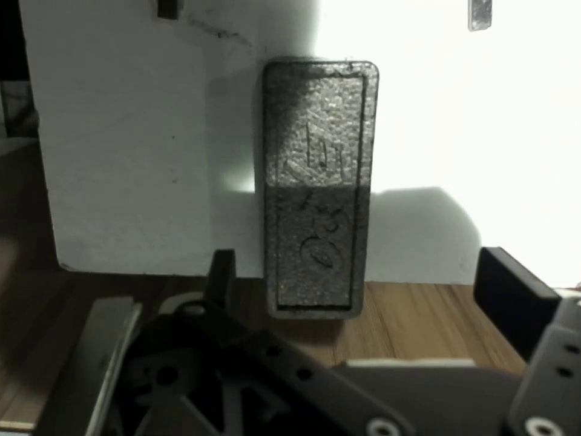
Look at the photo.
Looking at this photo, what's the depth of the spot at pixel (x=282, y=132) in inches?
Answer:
7.9 in from the camera.
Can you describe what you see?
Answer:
A dark gray rectangular block with markings scratched on it lies across the edge of a white board on a wooden surface, with black gripper fingers on either side.
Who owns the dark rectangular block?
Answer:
I can't tell from the photo.
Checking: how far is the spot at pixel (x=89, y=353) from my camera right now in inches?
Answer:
Its depth is about 3.7 in.
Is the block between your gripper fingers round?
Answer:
No, it's rectangular.
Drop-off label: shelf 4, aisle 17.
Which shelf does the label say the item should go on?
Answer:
The label says it should go on shelf 4.
